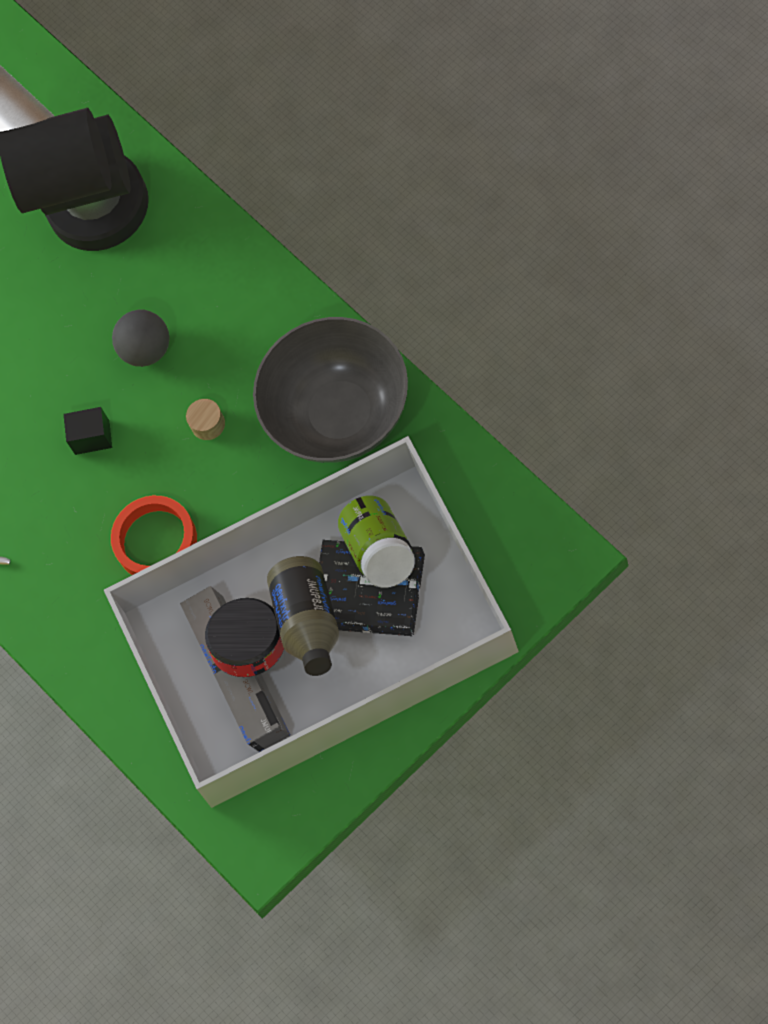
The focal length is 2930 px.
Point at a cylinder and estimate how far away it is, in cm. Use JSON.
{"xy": [205, 419], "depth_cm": 337.1}
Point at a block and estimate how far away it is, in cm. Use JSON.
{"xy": [87, 430], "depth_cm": 337.5}
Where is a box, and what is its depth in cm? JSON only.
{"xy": [367, 598], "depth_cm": 325.8}
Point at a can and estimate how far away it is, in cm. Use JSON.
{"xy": [244, 637], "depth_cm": 319.7}
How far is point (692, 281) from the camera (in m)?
4.113
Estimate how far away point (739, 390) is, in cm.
404.2
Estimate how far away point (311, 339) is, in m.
3.371
